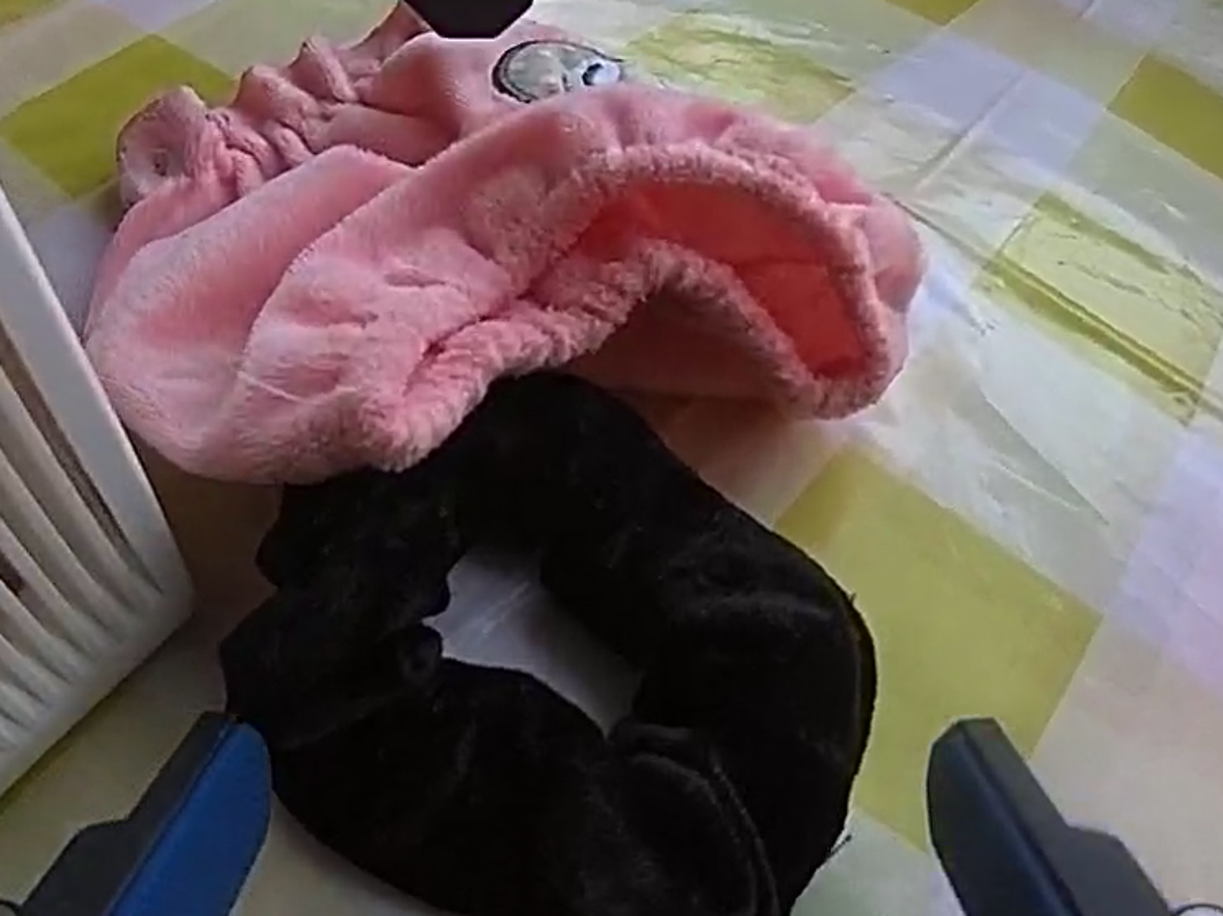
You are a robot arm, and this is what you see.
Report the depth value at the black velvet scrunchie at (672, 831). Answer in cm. 11 cm
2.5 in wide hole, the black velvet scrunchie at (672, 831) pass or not no
